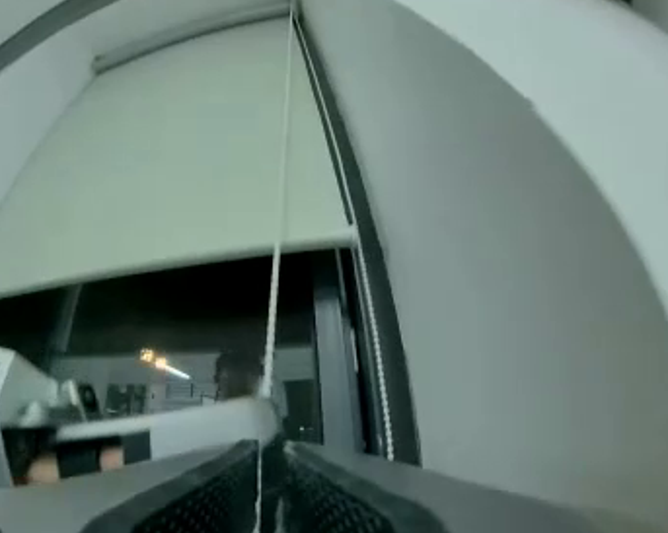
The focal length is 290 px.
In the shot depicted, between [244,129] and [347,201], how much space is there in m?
0.244

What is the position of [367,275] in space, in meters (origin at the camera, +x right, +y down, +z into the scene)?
(0.036, 0.009, 0.326)

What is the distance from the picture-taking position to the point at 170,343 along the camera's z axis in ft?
1.069

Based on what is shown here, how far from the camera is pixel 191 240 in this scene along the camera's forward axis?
341mm

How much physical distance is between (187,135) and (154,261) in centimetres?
28.1

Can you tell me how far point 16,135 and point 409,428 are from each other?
101.8cm

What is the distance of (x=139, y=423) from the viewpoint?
100 mm

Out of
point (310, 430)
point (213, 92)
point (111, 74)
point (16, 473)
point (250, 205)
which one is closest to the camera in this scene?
point (16, 473)

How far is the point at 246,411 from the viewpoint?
0.392 ft

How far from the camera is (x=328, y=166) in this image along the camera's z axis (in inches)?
16.16

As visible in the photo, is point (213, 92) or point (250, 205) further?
point (213, 92)

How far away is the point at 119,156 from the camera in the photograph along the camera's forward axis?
1.486ft

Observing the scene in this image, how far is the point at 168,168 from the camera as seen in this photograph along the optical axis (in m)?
0.422

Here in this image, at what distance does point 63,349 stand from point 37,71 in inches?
34.12

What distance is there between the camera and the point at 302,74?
0.573 m

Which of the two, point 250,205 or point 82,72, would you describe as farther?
point 82,72

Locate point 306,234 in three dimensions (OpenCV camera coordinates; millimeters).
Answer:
(-31, -38, 346)

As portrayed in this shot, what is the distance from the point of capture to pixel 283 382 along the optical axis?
31.9cm

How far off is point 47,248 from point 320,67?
65.4 cm

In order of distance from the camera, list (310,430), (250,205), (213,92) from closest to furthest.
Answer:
(310,430) < (250,205) < (213,92)

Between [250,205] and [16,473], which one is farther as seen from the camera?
[250,205]

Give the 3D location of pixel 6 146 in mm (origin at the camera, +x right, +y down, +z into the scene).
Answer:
(-774, -329, 421)

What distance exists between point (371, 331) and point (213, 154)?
0.364 meters
